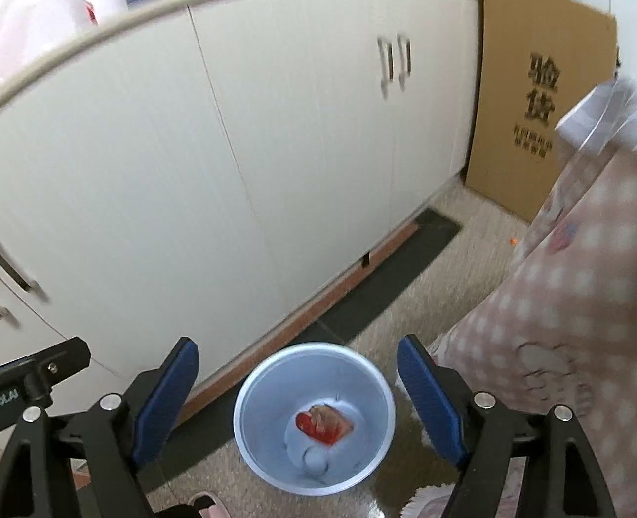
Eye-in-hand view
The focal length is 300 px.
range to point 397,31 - 47.5 centimeters
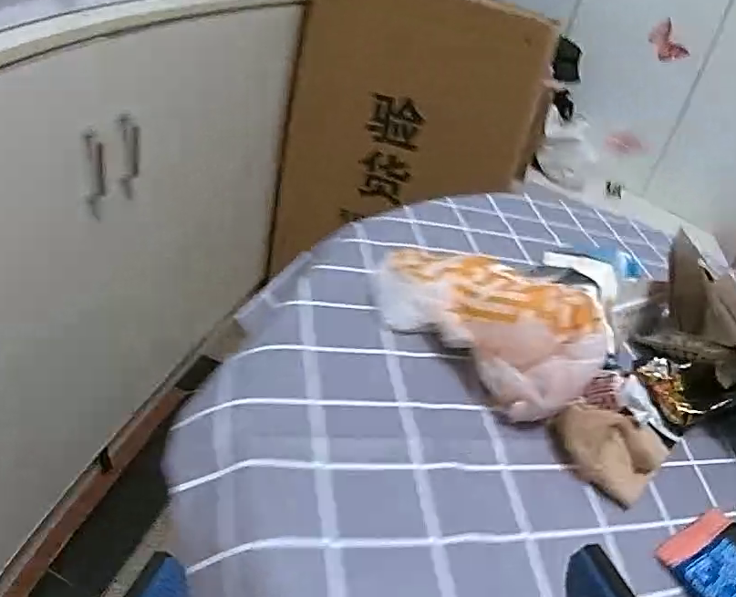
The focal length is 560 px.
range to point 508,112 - 96.0 centimeters
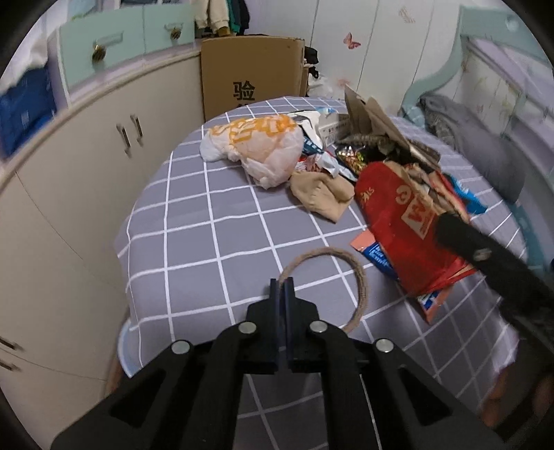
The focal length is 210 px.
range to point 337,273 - 14.2 centimeters
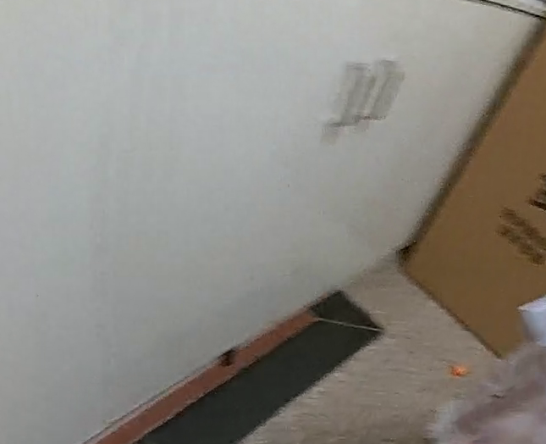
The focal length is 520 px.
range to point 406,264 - 134.6 centimeters
